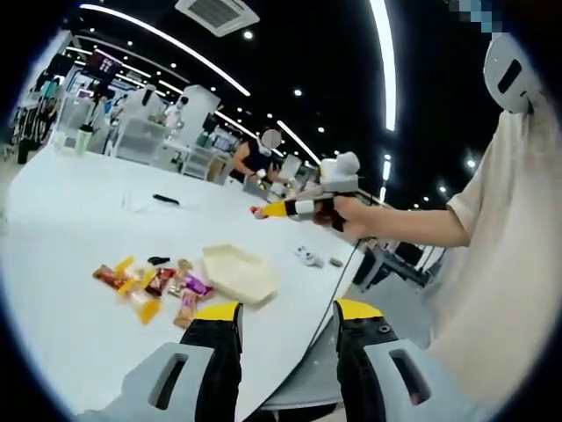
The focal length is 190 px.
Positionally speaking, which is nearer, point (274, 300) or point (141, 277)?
point (141, 277)

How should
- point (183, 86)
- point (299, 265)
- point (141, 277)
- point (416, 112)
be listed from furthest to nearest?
1. point (183, 86)
2. point (416, 112)
3. point (299, 265)
4. point (141, 277)

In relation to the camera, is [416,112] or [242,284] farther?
[416,112]

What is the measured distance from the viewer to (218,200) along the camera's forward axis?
102.1cm

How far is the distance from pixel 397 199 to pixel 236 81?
5309 millimetres

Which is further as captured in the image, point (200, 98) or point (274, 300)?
point (200, 98)

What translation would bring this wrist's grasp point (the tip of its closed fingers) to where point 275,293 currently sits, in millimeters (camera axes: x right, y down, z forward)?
(-22, 158, 348)

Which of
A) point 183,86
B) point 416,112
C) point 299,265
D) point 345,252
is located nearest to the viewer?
point 299,265

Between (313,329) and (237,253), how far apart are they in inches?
11.74

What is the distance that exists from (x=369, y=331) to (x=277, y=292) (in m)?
0.447

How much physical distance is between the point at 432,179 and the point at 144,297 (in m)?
4.995

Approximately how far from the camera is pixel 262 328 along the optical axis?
0.325 meters

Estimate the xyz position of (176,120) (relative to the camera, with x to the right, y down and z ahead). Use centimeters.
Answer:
(-233.7, -203.8, 315.1)

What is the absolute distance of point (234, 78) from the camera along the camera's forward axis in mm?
3178

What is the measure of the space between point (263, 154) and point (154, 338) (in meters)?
1.775

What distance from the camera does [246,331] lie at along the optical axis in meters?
0.296

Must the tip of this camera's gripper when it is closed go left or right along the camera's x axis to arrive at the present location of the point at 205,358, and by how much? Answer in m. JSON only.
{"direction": "left", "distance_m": 0.026}

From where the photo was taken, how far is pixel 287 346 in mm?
302

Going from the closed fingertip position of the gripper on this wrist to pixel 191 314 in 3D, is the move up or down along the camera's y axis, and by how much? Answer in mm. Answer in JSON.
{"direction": "down", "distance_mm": 111}

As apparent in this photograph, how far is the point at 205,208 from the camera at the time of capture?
78.7cm

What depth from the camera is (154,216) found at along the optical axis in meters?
0.479

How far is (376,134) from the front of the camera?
338.0 cm

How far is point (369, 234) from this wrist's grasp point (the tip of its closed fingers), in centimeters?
25.0

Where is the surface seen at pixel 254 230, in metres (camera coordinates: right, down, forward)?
(-0.140, 0.070, 0.855)

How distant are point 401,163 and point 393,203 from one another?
1540 mm

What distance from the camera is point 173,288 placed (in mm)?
289

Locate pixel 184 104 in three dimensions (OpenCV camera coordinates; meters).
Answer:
(-2.188, -2.442, 3.135)
